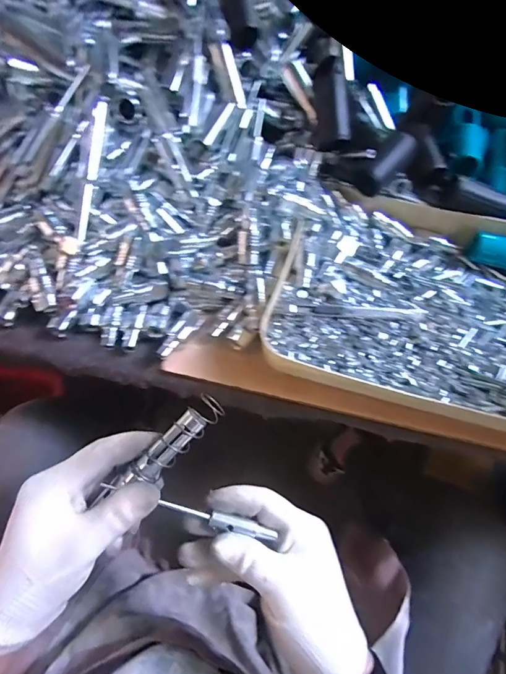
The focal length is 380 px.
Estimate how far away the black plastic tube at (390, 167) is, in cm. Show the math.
Edges: (412, 135), (362, 193)
True span ~ 7.6 cm
Span in pixels = sqrt((412 - 362)**2 + (193 - 135)**2) = 77 px
Distance from the camera = focal length * true span / span in pixels = 380 * 7.6 / 77 = 37.5 cm
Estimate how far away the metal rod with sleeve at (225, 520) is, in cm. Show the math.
Edges: (159, 505), (277, 533)
True span ~ 8.8 cm
Span in pixels = sqrt((277 - 159)**2 + (533 - 505)**2) = 121 px
Distance from the camera = focal length * true span / span in pixels = 380 * 8.8 / 121 = 27.6 cm
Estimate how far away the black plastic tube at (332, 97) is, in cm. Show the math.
Edges: (332, 55), (332, 150)
True span ~ 9.6 cm
Span in pixels = 150 - 55 = 95 px
Distance from the camera = focal length * true span / span in pixels = 380 * 9.6 / 95 = 38.4 cm
